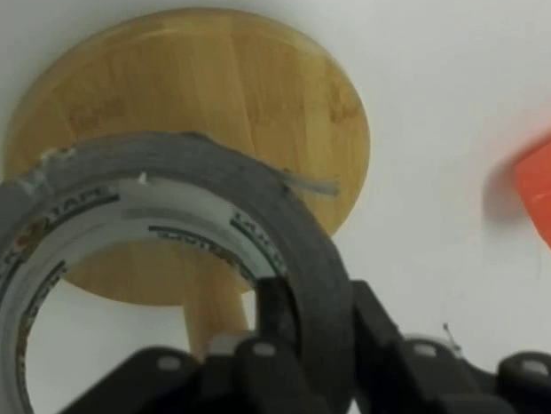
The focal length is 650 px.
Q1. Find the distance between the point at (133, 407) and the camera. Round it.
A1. It's roughly 10 centimeters from the lens.

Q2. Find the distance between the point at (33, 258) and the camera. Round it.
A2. It's roughly 16 centimeters from the lens.

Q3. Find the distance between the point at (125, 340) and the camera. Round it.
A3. It's roughly 38 centimeters from the lens.

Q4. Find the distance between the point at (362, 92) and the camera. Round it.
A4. It's roughly 30 centimeters from the lens.

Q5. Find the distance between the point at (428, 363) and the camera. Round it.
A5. It's roughly 13 centimeters from the lens.

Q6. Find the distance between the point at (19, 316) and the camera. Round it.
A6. It's roughly 16 centimeters from the lens.

